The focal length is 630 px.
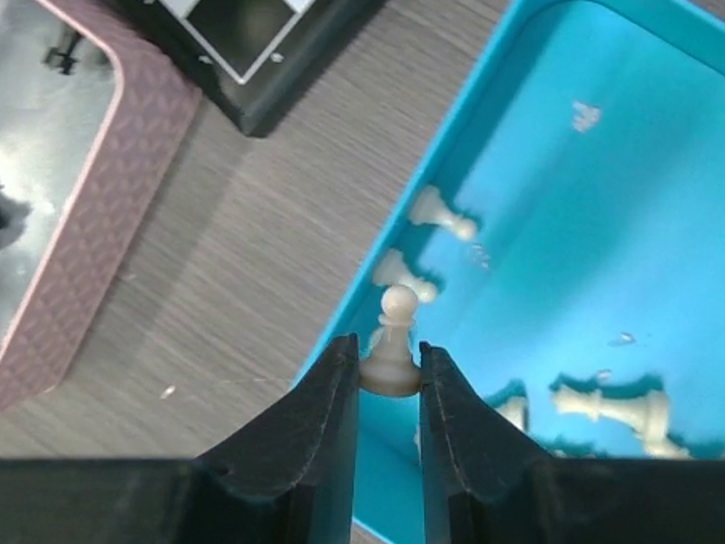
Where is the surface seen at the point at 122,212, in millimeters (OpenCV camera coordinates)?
(-94, -24, 253)

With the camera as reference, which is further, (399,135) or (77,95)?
(77,95)

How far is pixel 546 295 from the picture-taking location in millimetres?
231

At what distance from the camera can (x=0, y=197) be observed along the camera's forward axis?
286mm

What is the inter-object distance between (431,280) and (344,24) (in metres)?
0.098

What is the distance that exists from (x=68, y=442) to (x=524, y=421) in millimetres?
215

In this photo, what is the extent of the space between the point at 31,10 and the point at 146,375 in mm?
160

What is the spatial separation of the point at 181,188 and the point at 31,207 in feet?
0.239

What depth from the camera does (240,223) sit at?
260 millimetres

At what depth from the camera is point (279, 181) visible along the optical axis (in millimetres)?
253

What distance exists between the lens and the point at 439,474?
0.245 ft

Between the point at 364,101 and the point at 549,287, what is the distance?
0.323ft

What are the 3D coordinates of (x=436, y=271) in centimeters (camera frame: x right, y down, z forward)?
(2.8, 0.0, 24.0)

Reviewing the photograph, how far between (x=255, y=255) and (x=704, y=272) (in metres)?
0.172

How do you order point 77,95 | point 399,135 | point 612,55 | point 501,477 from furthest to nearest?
point 77,95, point 399,135, point 612,55, point 501,477

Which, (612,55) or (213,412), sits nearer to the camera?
(612,55)

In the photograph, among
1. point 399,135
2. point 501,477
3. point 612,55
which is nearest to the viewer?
point 501,477

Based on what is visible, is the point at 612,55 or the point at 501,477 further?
the point at 612,55

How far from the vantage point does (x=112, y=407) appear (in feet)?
0.968

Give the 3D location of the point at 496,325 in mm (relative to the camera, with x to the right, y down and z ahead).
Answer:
(52, 21, 238)

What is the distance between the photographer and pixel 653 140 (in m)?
0.211

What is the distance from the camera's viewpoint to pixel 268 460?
78mm

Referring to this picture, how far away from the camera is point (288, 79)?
0.747ft
